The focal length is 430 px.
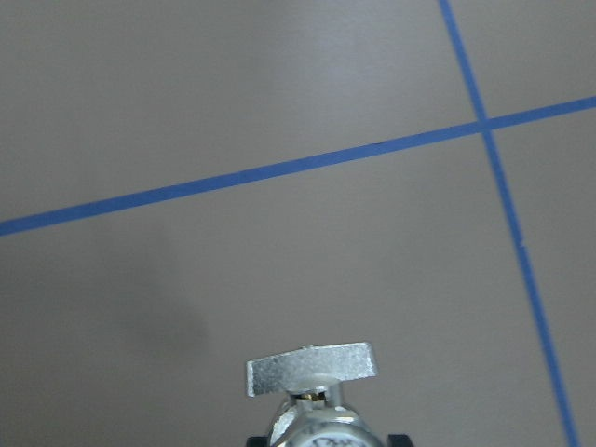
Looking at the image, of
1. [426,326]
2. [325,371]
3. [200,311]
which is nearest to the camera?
[325,371]

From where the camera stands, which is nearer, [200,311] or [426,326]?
[200,311]

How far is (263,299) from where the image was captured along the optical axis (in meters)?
0.314

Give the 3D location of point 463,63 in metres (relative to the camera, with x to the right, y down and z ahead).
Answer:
(0.138, -0.135, 0.361)

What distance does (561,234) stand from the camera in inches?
13.95

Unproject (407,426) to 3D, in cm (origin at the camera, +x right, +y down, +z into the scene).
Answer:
(8.1, 14.8, 31.8)

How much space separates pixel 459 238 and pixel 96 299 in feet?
0.898

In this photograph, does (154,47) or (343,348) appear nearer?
(343,348)

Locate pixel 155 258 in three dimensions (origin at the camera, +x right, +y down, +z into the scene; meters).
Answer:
(-0.102, 0.024, 0.308)

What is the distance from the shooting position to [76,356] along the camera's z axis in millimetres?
294

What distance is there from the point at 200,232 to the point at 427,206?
17.6 cm

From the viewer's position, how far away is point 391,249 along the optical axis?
1.090ft

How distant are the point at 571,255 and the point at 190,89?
0.332m

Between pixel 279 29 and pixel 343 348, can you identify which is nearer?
pixel 343 348

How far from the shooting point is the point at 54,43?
1.039ft

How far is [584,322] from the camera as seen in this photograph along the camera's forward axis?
348 mm

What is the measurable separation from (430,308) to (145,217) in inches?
8.78

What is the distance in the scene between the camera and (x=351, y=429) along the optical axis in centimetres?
15.5

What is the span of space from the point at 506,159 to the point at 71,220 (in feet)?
1.111

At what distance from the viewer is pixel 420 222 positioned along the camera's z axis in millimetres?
338

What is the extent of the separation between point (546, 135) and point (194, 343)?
1.081 ft

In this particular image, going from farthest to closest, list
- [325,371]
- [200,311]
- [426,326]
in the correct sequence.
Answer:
1. [426,326]
2. [200,311]
3. [325,371]

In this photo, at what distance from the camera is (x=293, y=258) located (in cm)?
32.1
